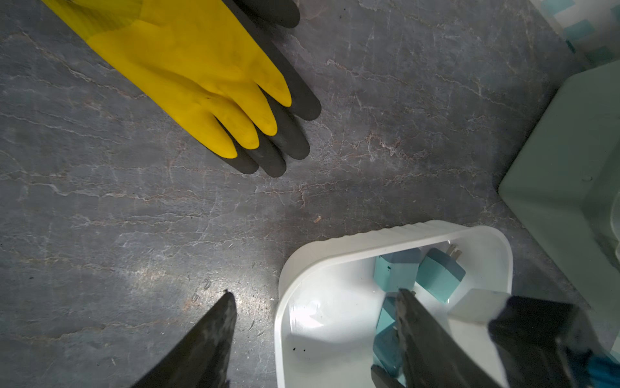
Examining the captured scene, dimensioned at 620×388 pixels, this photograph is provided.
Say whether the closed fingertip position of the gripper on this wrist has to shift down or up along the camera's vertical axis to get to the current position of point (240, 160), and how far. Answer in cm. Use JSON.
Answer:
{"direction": "up", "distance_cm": 7.3}

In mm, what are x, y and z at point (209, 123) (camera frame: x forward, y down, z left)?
(167, -47, 80)

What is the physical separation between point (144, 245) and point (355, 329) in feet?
0.767

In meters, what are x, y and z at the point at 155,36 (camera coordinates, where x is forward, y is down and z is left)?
(0.153, -0.101, 0.111)

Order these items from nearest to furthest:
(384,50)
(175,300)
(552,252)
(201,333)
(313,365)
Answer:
(201,333), (175,300), (384,50), (313,365), (552,252)

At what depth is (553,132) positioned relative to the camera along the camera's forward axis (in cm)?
25.8

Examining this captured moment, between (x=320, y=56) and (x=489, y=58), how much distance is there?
214 millimetres

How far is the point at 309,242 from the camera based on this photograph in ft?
0.741

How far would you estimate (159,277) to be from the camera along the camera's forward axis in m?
0.191

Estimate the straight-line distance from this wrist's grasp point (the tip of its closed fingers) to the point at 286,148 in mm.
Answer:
126

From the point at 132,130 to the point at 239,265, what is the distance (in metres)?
0.138

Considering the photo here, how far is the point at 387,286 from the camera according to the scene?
22.9cm

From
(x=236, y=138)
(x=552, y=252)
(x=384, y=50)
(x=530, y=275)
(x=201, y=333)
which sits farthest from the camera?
(x=530, y=275)

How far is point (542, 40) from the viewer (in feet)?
0.915

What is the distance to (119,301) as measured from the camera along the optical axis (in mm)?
185

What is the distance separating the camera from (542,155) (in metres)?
0.256

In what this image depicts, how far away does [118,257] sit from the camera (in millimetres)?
180

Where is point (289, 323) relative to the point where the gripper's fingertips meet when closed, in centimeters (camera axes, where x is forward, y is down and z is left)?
(13.5, 8.3, 2.5)

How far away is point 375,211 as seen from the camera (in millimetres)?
243

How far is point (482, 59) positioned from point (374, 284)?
27.9 cm

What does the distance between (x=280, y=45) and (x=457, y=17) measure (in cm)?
20.3

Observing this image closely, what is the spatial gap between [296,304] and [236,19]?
0.241 metres

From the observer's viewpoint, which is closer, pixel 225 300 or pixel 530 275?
pixel 225 300

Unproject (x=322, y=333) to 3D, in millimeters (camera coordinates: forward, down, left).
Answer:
(244, 151, -11)

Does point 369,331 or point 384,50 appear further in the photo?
point 369,331

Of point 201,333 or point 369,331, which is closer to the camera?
point 201,333

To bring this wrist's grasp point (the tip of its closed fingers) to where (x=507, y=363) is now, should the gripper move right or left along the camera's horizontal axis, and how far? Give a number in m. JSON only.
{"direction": "right", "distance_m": 0.094}
